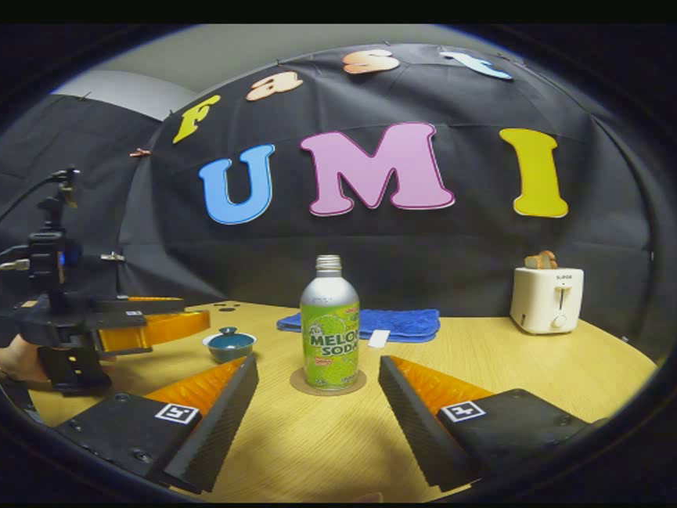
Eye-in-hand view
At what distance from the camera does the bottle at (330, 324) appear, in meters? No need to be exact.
approximately 0.23 meters
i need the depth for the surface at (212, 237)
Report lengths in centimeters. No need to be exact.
approximately 70 centimeters
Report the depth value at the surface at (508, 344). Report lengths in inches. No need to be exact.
approximately 13 inches
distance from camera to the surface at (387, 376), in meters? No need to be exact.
approximately 0.12 meters
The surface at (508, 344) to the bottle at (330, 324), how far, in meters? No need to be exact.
approximately 0.37 meters
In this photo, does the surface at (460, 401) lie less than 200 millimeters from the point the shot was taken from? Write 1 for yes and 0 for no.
1
